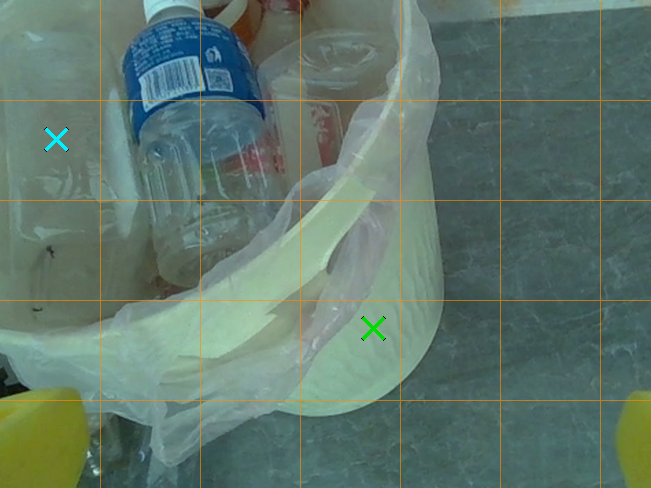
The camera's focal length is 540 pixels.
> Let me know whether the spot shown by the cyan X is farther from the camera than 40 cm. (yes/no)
No
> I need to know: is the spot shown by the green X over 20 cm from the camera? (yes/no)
Yes
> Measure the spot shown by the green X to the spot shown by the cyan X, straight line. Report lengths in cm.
19.1 cm
